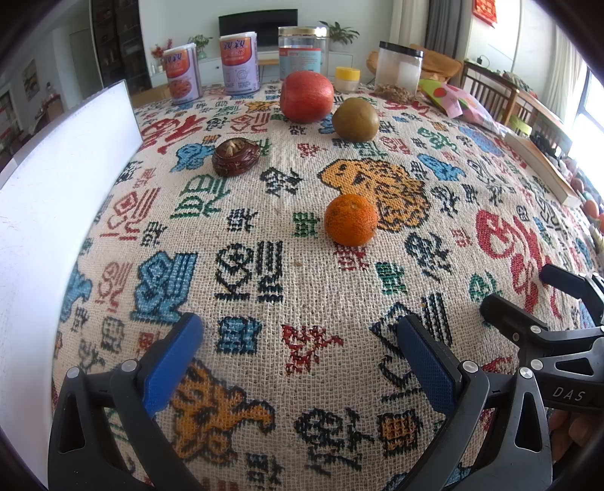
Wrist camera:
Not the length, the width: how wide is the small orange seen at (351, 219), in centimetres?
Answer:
3.1 cm
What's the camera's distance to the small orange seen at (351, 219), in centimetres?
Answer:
12.7 cm
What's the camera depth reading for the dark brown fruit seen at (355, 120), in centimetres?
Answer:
19.5 cm
